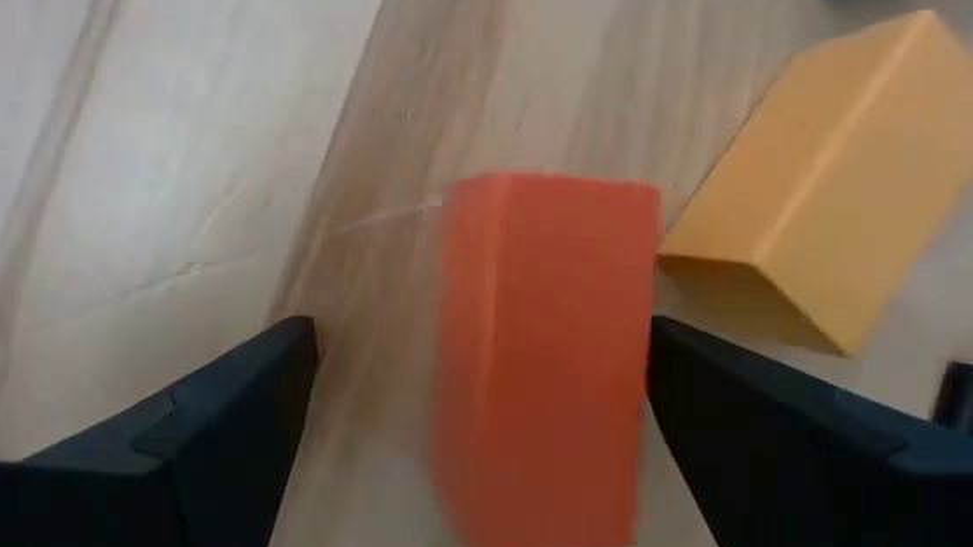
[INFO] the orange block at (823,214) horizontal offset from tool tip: right by 2.3 inches
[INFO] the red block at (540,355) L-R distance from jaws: right by 0.3 inches
